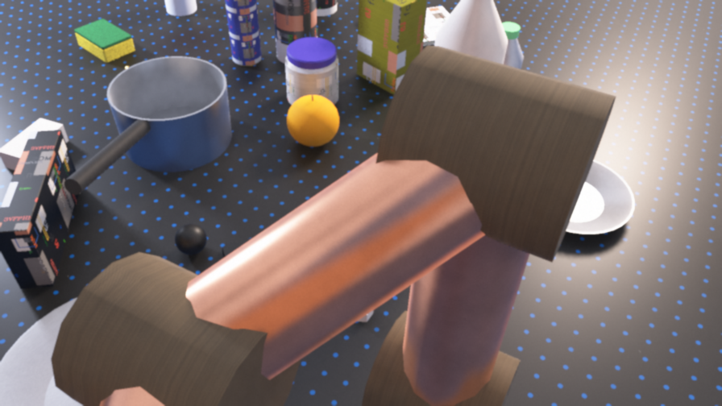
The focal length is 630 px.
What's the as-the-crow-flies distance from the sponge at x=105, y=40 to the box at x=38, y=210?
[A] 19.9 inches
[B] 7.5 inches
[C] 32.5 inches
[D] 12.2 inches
A
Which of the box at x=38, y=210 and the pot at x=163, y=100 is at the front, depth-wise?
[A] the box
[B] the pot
A
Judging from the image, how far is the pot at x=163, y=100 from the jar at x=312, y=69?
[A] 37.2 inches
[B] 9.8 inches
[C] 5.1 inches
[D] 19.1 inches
B
